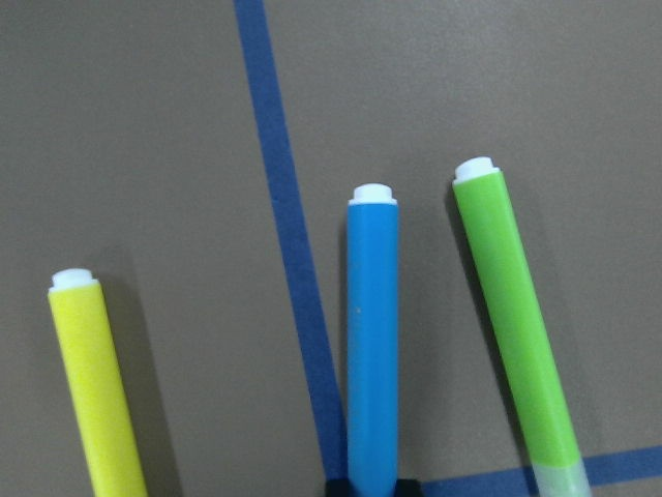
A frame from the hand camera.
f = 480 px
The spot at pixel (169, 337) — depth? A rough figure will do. Approximately 17 cm.
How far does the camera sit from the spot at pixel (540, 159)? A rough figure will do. Approximately 16 cm.
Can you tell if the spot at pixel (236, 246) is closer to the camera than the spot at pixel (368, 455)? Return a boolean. False
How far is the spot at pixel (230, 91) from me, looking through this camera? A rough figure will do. Approximately 17 cm.
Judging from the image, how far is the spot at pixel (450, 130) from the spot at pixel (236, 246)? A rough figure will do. Approximately 8 cm.
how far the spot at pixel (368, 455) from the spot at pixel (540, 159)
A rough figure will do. Approximately 11 cm.
